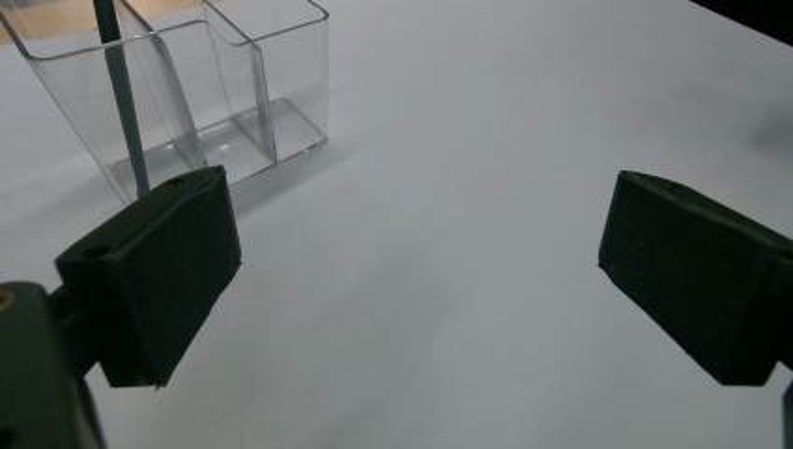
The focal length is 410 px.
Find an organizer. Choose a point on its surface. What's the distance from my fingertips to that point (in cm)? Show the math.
Where the fingertips would meet: pixel (414, 206), depth ≈ 10.8 cm
Organizer: pixel (223, 58), depth ≈ 18.2 cm
Forward = object depth − fingertip depth = 18.2 − 10.8 = 7.4 cm
Right of the fingertips ≈ -8.2 cm
Down from the fingertips ≈ -7.0 cm
Total distance = √(forward² + right² + down²) = √(7.4² + (-8.2)² + (-7.0)²) = 13.1 cm
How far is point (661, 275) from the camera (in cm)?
7.7
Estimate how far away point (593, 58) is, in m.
0.39
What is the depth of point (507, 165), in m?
0.28
